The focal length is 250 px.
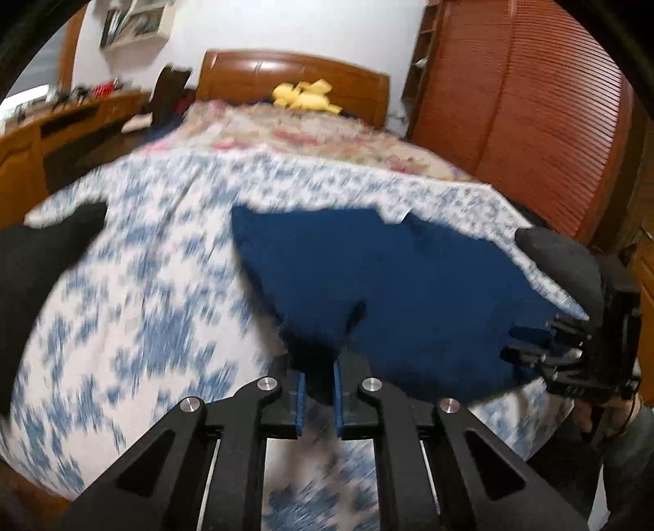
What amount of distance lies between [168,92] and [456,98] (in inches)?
61.73

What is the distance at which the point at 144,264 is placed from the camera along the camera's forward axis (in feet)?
0.766

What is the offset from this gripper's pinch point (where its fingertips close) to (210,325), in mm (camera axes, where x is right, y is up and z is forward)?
(-93, -9, 65)

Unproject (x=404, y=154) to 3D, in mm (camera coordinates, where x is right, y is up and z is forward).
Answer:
(378, 541, 1003)

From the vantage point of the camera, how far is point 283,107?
130.6cm

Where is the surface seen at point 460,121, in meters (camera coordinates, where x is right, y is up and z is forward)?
(0.773, 0.844, 1.053)

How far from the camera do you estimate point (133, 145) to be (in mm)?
815

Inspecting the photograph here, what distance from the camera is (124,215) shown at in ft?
1.001

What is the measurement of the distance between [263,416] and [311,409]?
0.323 feet

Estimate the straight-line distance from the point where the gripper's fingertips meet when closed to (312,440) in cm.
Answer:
7.1

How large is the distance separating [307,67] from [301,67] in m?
0.044

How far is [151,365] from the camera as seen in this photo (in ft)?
0.473

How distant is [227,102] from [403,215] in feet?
4.955

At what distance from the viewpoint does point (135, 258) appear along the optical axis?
24.3 centimetres

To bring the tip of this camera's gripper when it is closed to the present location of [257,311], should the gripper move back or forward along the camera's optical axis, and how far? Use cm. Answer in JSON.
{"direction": "forward", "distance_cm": 9.1}

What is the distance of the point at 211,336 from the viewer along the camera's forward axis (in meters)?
0.187

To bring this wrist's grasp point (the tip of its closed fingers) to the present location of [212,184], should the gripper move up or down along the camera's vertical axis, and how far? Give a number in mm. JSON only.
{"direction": "up", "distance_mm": 202}

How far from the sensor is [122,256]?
240mm

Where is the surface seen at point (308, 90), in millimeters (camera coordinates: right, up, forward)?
(-82, 1237, 1366)

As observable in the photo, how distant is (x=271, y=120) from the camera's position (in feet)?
3.889

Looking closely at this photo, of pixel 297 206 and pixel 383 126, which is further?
pixel 383 126

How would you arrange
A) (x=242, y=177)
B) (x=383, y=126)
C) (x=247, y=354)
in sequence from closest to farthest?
(x=247, y=354) < (x=242, y=177) < (x=383, y=126)

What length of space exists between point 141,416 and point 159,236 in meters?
0.242

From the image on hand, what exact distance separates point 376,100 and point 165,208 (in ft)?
6.153

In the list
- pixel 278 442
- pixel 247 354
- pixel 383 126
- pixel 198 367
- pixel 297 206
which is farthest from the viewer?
pixel 383 126

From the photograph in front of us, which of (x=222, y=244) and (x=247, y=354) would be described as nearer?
(x=247, y=354)
